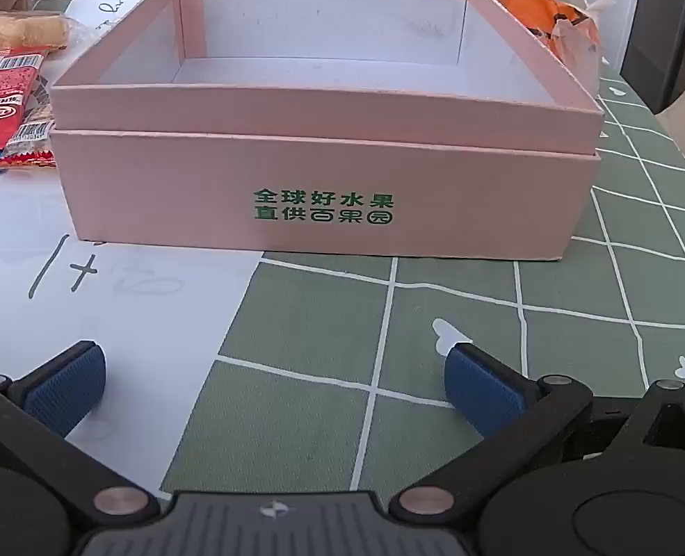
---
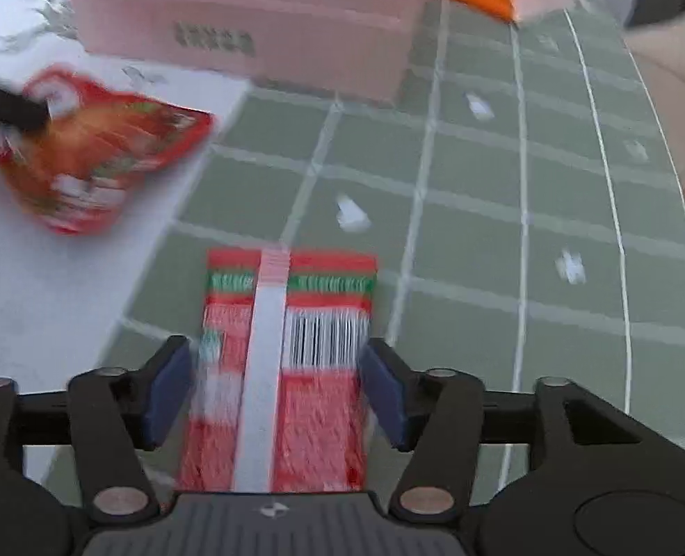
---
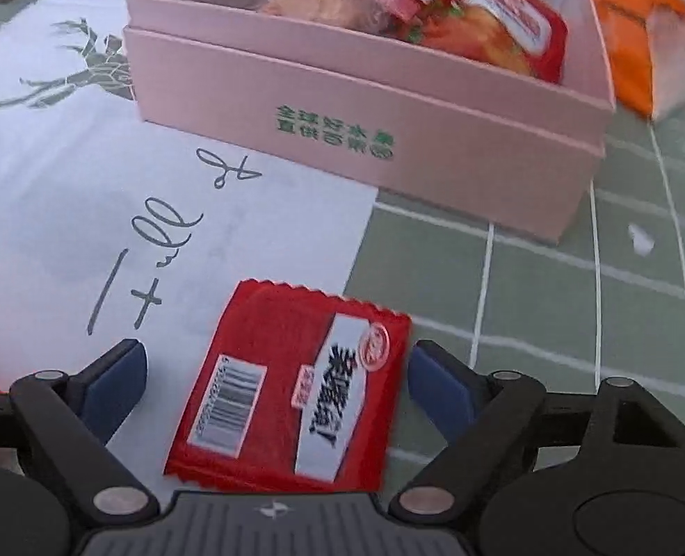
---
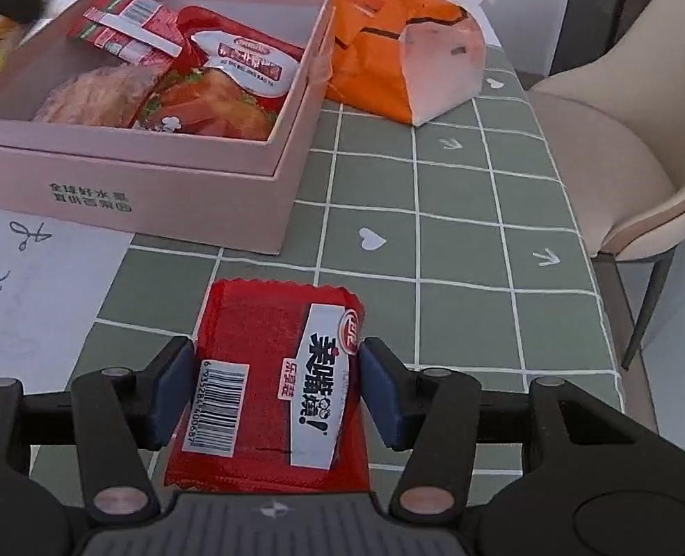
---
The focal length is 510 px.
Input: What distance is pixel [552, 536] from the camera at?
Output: roughly 5.2 cm
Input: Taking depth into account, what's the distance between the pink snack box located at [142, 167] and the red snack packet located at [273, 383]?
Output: roughly 14.1 cm
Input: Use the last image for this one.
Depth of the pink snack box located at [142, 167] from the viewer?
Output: roughly 21.9 cm
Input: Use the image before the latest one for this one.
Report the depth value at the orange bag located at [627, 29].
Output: roughly 25.8 cm
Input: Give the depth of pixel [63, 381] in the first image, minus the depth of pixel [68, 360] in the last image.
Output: -10.3 cm
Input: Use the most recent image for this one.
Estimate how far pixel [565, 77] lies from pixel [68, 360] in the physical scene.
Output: roughly 116.7 cm
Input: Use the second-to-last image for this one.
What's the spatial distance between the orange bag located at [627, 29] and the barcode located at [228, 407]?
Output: roughly 30.4 cm
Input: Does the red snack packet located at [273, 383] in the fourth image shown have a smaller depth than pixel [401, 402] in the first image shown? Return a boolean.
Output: true
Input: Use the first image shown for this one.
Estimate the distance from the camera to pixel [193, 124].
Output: roughly 16.0 cm
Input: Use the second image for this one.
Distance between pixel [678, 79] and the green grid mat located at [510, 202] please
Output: roughly 104.8 cm
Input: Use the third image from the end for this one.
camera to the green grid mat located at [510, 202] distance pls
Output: roughly 22.8 cm
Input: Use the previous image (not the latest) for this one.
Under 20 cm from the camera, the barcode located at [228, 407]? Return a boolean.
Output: true
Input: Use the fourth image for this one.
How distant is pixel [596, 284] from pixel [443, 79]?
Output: roughly 17.5 cm
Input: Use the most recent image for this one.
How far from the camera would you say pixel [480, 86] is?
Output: roughly 37.2 cm
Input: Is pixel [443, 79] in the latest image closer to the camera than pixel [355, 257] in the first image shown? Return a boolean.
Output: false
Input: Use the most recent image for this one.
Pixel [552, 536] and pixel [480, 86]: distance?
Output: roughly 37.4 cm
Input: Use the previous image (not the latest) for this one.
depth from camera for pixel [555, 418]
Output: roughly 8.5 cm
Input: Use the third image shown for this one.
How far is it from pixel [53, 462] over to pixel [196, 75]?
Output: roughly 17.5 cm
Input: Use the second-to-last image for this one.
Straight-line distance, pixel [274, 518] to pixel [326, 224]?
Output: roughly 15.2 cm
